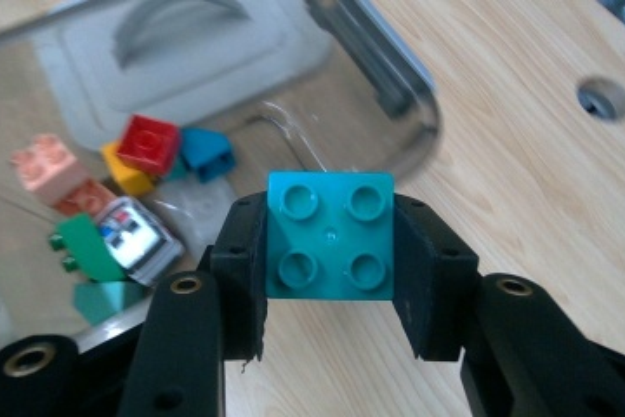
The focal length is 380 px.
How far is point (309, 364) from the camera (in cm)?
25.9
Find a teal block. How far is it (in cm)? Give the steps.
Pixel: (328, 214)
Endpoints: (329, 172), (329, 297)
Size in the image = 297 − 172 = 125 px
Physical size ≈ 3.2 cm
Depth = focal length × physical size / size in the image = 380 × 3.2 / 125 = 9.7 cm
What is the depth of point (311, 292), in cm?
9.6
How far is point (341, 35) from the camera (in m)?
0.216
